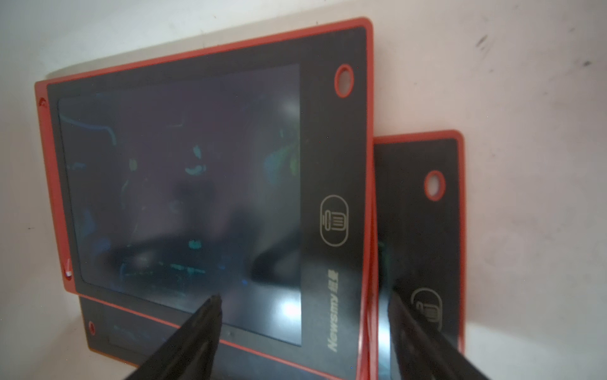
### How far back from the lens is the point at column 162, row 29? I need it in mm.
120 mm

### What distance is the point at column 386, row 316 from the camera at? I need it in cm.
9.4 cm

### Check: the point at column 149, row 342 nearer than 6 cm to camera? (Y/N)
N

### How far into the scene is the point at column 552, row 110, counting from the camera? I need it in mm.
77 mm

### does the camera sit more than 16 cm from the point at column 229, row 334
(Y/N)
N

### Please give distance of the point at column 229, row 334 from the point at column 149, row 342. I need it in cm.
7.2 cm

